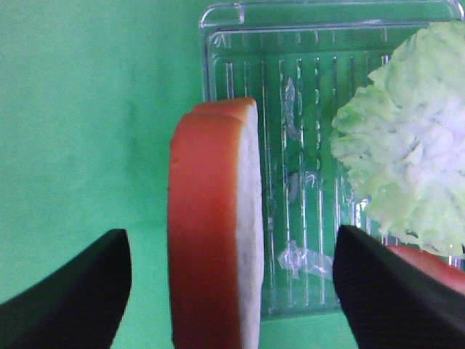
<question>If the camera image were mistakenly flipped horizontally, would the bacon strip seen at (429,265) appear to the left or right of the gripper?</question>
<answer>Left</answer>
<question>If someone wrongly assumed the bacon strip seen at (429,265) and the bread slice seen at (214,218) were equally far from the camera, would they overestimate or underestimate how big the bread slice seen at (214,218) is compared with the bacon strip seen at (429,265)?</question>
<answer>Overestimate</answer>
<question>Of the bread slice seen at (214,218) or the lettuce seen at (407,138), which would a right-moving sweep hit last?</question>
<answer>The lettuce</answer>
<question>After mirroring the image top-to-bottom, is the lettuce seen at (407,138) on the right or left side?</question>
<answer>Right</answer>
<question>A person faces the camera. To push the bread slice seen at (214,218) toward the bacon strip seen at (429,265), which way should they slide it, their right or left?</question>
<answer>Left</answer>
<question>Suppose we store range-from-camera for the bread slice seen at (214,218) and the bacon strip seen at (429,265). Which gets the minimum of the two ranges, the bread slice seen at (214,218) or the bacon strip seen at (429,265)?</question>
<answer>The bread slice</answer>
